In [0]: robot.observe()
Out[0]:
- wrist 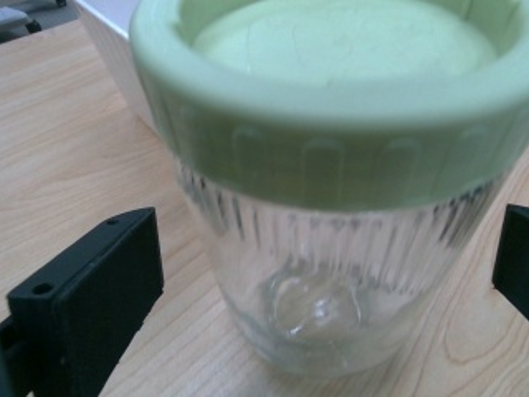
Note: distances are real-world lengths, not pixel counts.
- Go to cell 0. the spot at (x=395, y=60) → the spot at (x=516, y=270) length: 2 inches.
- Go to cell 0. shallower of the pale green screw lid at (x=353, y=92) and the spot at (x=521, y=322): The pale green screw lid at (x=353, y=92).
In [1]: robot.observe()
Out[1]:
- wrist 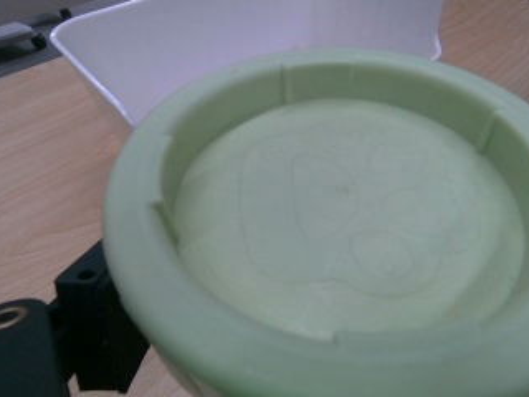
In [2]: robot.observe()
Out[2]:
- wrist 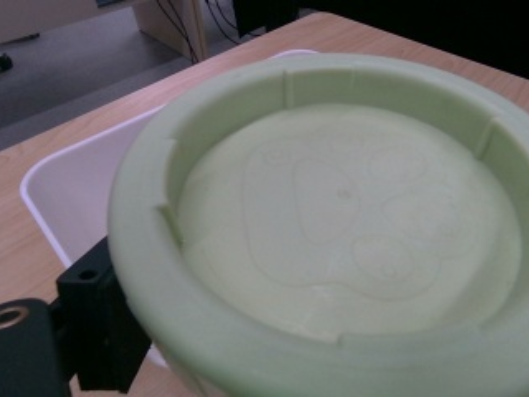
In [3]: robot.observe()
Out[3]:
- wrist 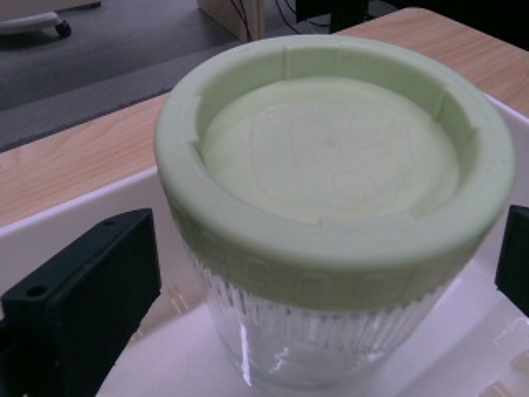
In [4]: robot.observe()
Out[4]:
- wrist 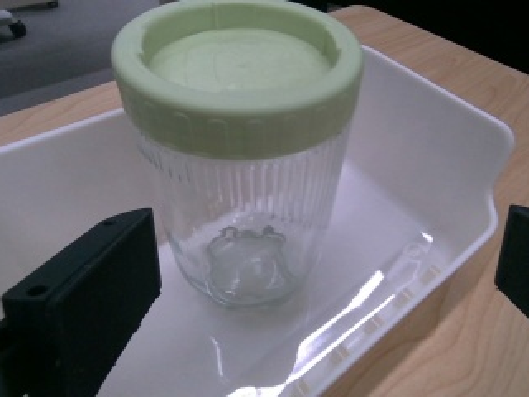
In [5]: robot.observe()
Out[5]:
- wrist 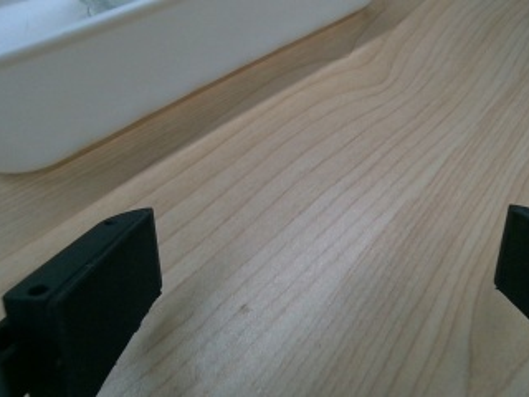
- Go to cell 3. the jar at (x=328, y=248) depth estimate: 2 inches.
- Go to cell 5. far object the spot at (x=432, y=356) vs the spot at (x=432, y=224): The spot at (x=432, y=224).
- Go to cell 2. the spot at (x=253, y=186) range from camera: 4 inches.
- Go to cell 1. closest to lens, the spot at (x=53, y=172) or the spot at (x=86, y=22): The spot at (x=86, y=22).
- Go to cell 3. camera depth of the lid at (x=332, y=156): 3 inches.
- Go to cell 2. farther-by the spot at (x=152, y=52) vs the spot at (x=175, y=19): 11 inches.
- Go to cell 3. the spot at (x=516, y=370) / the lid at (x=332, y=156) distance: 6 inches.
